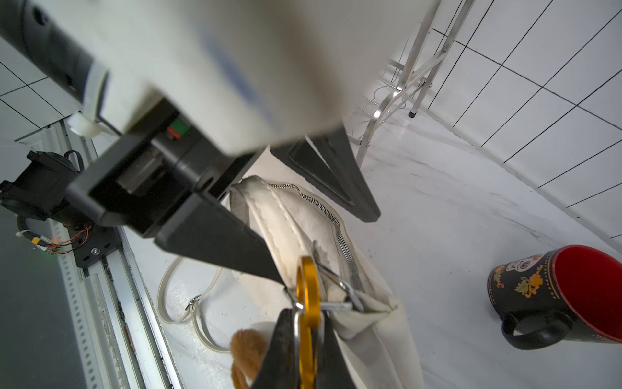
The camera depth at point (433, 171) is 0.467 m.
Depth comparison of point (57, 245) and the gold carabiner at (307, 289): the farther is point (57, 245).
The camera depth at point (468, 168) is 0.469 m.
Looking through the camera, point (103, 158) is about 0.068 m away.
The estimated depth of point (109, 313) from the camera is 0.352 m.
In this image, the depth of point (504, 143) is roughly 0.480 m.
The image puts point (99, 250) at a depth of 0.387 m.
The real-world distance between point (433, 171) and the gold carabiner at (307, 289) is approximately 0.481 m.
